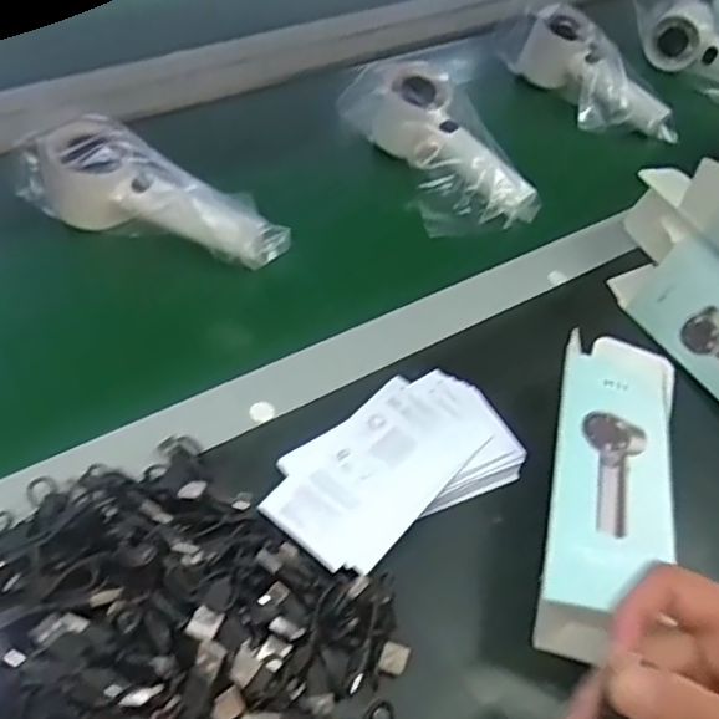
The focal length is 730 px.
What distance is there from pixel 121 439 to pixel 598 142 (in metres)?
0.594

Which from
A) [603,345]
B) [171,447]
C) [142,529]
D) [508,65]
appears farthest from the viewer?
[508,65]

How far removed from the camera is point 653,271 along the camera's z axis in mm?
534

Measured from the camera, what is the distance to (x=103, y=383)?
0.634 meters

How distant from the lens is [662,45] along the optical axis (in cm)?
78.0

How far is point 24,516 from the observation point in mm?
375

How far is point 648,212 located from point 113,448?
16.33 inches

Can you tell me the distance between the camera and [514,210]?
0.590 meters

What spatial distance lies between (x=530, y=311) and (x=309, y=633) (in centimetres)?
28.8

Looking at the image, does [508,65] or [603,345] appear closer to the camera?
[603,345]

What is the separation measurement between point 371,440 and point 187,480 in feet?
0.341

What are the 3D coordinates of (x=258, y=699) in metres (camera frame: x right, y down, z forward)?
(-0.045, 0.151, 0.325)

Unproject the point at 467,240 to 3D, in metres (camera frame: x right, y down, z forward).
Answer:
(0.087, -0.096, 0.588)

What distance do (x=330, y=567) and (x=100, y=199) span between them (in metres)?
0.320

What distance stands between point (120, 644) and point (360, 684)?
0.365 feet

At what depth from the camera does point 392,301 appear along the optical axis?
62.8cm

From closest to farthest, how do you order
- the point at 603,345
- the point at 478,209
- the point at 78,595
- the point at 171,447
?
the point at 78,595 < the point at 171,447 < the point at 603,345 < the point at 478,209

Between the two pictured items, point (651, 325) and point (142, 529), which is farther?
point (651, 325)

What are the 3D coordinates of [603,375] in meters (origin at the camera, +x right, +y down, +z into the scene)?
(0.147, 0.009, 0.439)

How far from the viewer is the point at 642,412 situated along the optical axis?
41.8cm

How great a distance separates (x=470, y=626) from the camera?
651 millimetres

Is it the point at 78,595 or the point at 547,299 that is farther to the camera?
the point at 547,299

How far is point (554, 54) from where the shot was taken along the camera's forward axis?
0.728 metres
